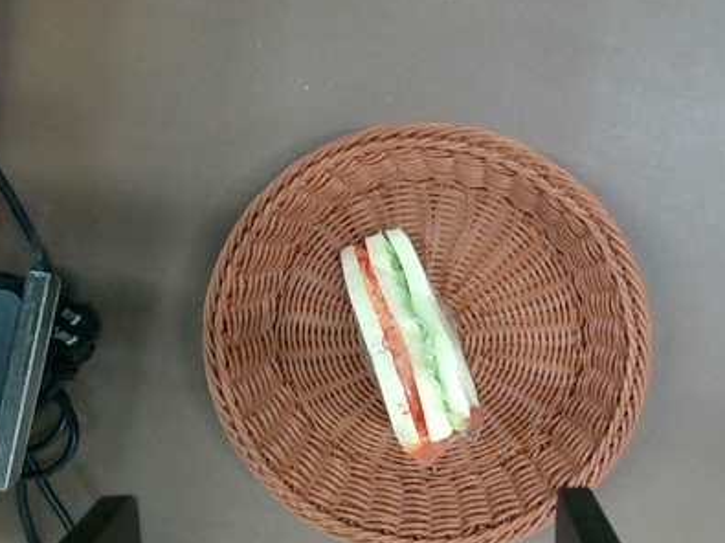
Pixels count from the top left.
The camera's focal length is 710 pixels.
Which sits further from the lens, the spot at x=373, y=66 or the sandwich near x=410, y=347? spot at x=373, y=66
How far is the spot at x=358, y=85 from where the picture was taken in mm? 494
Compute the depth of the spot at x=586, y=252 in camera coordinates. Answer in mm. 450
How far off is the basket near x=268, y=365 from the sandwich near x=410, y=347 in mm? 135
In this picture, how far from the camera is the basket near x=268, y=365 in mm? 517
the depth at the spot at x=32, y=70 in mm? 529
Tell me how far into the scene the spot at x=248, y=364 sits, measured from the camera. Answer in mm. 503
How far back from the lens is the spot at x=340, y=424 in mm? 526
